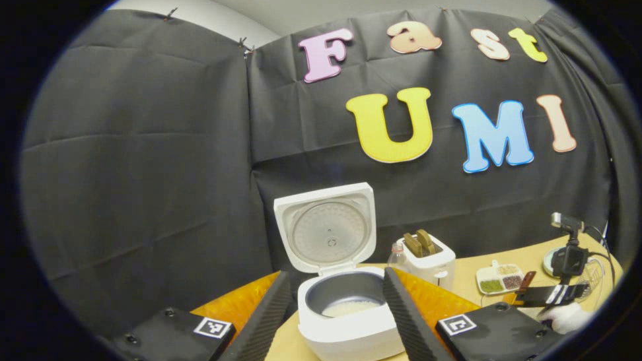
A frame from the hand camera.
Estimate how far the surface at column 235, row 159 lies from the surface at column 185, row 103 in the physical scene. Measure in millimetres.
~369 millimetres.

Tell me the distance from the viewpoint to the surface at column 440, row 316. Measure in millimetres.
~69 millimetres.

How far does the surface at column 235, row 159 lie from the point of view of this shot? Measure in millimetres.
~900 millimetres.

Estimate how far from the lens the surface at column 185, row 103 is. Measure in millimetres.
~685 millimetres.

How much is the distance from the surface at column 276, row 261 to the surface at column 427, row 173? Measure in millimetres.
~850 millimetres.

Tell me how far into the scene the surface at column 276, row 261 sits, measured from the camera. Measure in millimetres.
~996 millimetres.

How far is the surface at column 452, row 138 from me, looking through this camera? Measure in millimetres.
~680 millimetres.

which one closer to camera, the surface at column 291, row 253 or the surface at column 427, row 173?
The surface at column 291, row 253.

